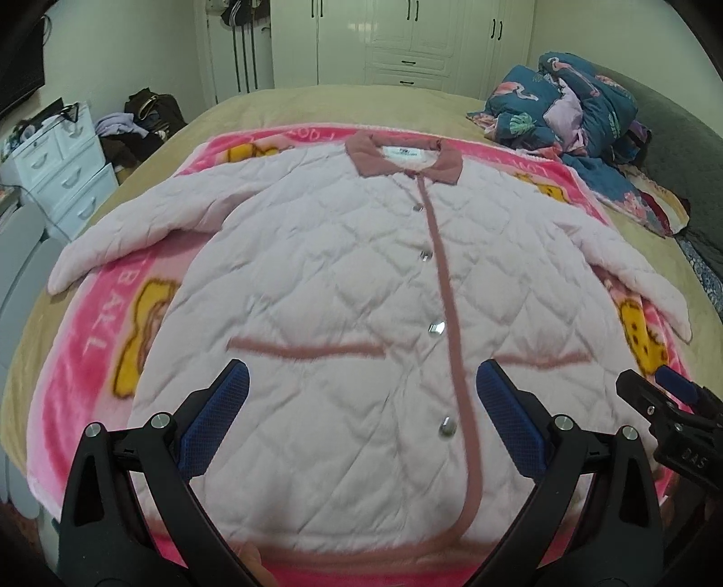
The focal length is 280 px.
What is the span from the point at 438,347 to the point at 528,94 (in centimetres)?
106.3

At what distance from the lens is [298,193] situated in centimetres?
39.7

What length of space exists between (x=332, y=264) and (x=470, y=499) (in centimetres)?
26.6

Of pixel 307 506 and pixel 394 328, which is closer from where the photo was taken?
pixel 307 506

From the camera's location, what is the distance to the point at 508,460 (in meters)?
0.164

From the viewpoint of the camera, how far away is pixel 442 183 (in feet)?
1.471

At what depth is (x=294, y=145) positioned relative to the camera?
1.880 ft

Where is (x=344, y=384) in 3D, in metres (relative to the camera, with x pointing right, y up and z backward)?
(-0.014, -0.079, -0.217)

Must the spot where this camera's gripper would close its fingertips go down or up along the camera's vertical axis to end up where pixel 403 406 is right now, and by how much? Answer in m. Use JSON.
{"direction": "down", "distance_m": 0.062}

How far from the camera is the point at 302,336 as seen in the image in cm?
25.0

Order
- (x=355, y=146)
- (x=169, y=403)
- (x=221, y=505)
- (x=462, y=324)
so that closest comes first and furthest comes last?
(x=221, y=505)
(x=169, y=403)
(x=462, y=324)
(x=355, y=146)

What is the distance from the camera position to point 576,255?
33.3 centimetres

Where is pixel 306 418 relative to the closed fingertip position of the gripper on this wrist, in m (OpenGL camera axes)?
(-0.042, -0.067, -0.065)

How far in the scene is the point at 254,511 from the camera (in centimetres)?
14.1

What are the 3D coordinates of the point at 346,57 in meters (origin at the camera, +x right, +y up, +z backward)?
(-0.127, 2.006, -1.816)

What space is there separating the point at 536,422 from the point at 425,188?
422mm

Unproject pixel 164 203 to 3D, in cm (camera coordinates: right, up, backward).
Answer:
(-31.7, 13.5, -35.2)

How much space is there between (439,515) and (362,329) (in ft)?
0.589

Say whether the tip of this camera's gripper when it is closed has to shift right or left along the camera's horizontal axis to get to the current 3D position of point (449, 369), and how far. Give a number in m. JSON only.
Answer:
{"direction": "right", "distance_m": 0.079}

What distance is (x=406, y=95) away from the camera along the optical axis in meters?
1.134

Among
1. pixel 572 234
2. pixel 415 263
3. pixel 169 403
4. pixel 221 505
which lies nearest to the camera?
pixel 221 505

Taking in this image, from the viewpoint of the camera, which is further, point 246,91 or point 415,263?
point 246,91

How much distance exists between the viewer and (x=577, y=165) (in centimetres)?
64.7

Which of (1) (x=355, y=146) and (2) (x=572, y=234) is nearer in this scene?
(2) (x=572, y=234)

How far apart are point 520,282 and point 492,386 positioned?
9.98 inches

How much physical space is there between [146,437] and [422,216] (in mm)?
385

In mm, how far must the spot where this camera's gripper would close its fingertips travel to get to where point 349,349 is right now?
114
